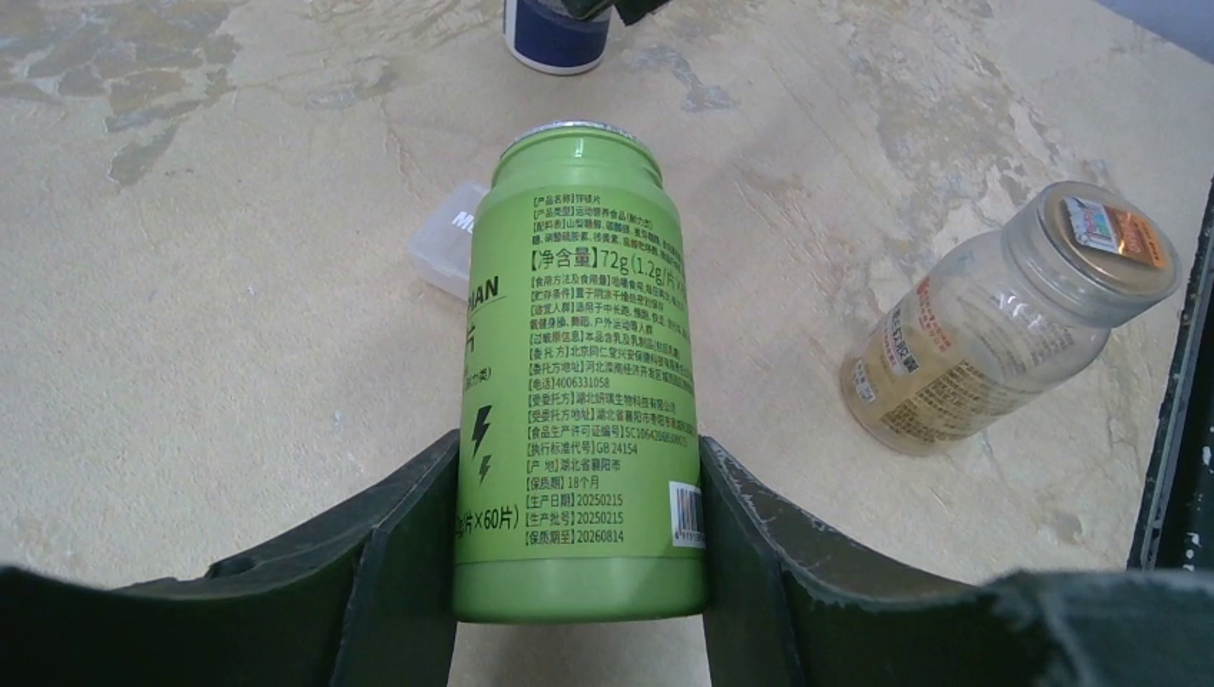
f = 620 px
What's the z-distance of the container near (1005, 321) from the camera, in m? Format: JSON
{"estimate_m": 0.170}

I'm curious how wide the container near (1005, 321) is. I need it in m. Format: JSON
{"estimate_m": 0.049}

